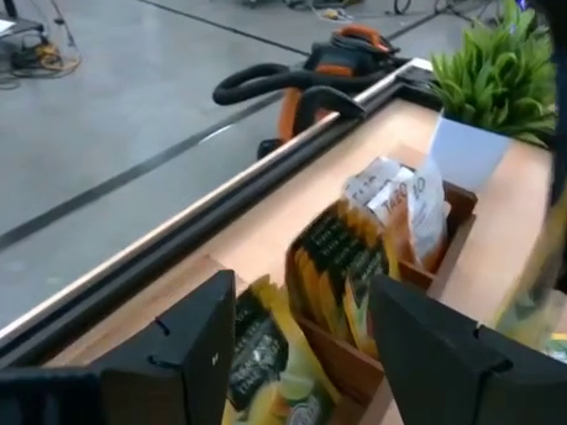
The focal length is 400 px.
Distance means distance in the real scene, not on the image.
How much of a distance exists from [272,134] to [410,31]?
218.1 centimetres

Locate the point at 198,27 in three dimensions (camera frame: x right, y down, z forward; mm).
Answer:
(-708, -1527, 3306)

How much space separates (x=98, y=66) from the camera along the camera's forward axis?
2.567 m

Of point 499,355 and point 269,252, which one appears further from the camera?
point 269,252

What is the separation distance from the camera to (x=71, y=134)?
6.407 feet

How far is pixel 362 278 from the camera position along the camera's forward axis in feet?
0.721

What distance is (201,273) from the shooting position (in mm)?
293

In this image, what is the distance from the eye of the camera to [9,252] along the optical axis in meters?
1.344

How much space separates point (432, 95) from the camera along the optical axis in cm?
53.4

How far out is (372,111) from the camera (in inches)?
19.99

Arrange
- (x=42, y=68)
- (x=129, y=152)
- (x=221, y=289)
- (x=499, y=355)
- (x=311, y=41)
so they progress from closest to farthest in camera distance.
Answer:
(x=499, y=355) → (x=221, y=289) → (x=129, y=152) → (x=42, y=68) → (x=311, y=41)

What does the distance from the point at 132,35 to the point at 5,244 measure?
223.5 centimetres

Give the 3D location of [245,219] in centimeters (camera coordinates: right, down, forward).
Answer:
(-3.3, 0.6, 34.2)

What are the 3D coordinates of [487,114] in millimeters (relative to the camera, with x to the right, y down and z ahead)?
(175, -84, 349)

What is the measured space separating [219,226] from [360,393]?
0.169 metres

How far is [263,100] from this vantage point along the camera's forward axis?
2.378m

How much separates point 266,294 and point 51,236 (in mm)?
1484

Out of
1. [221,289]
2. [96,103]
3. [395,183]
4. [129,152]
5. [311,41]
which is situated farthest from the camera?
[311,41]

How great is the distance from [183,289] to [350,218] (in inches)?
5.04

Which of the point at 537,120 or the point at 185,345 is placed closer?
the point at 185,345

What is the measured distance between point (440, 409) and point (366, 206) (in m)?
0.186

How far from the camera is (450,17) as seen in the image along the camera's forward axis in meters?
3.869

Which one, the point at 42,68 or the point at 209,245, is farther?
the point at 42,68
